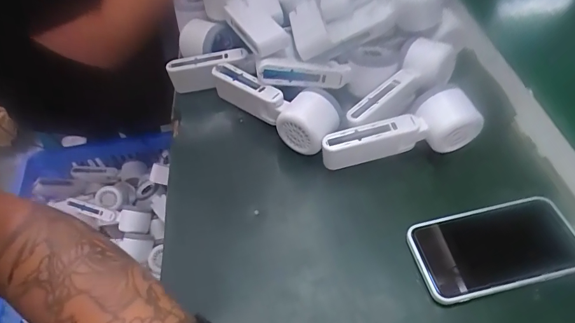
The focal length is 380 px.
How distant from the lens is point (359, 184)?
0.398 metres

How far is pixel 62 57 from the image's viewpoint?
0.576 meters

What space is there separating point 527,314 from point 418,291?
9.2 centimetres

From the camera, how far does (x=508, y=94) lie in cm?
44.9

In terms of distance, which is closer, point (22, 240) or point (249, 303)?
point (22, 240)

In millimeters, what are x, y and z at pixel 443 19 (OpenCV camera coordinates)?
(190, -173, 458)

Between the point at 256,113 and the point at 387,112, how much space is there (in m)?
0.148

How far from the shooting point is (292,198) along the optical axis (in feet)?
1.279

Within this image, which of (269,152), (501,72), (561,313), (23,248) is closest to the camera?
(23,248)

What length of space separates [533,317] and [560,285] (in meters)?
0.039

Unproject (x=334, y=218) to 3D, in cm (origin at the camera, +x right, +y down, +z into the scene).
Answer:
(4.8, 5.7, 37.9)

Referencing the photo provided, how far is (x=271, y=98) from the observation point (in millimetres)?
412

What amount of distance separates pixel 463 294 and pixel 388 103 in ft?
0.653

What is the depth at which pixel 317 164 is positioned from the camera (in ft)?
1.347

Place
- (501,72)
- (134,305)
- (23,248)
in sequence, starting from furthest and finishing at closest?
(501,72) → (23,248) → (134,305)

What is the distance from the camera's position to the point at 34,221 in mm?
288

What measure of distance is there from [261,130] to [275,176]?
6.8 cm

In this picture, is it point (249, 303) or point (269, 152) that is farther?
point (269, 152)

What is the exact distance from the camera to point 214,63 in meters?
0.451

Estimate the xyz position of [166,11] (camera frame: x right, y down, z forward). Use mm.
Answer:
(-123, -152, 382)

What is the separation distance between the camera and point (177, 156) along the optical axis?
43.2 cm

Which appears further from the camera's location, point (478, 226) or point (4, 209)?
point (478, 226)

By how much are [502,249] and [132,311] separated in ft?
0.996
